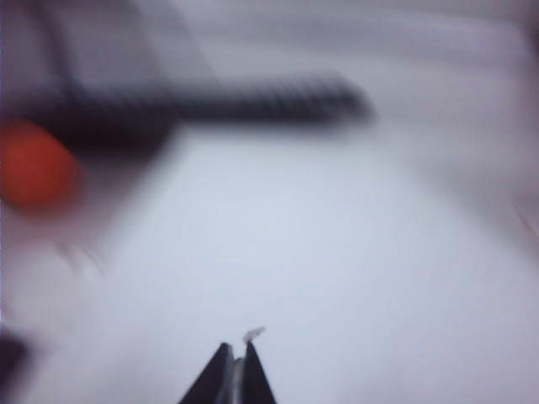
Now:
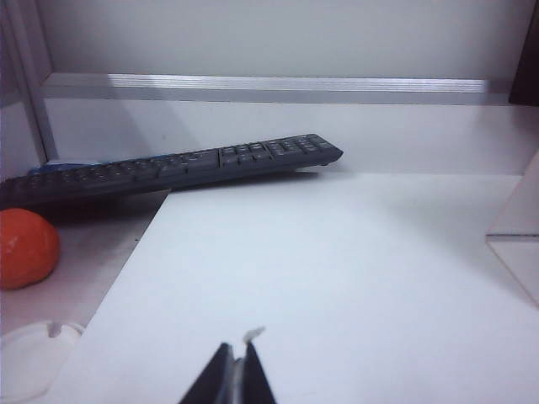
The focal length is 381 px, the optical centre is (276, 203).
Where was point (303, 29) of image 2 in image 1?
out of view
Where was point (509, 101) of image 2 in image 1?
out of view
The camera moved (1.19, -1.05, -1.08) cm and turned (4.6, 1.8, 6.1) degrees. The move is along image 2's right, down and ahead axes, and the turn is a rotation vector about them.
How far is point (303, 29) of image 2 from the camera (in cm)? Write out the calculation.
Match in image 1: out of view, so can't triangulate
Depth by eye ≈ 52.2 cm
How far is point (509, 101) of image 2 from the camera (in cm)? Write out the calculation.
Match in image 1: out of view, so can't triangulate
Depth by eye ≈ 52.6 cm
